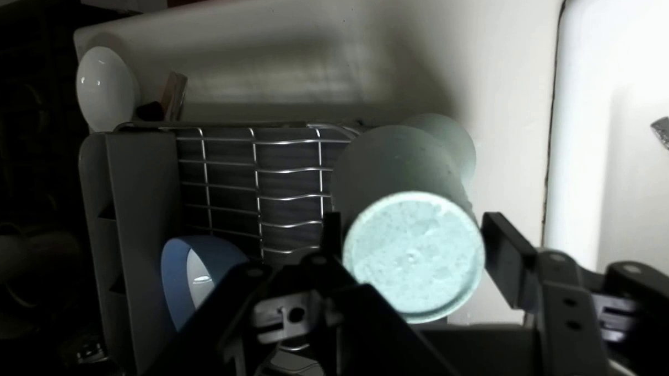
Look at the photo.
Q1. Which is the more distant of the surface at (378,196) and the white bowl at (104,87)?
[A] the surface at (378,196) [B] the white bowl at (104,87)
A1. [B] the white bowl at (104,87)

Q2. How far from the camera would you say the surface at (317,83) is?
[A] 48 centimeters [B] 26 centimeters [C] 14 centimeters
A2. [A] 48 centimeters

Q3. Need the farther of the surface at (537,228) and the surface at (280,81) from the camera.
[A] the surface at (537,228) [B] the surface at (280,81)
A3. [B] the surface at (280,81)

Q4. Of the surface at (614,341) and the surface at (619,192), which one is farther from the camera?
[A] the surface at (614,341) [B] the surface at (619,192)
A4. [B] the surface at (619,192)

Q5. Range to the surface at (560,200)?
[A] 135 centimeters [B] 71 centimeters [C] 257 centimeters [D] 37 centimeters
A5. [D] 37 centimeters

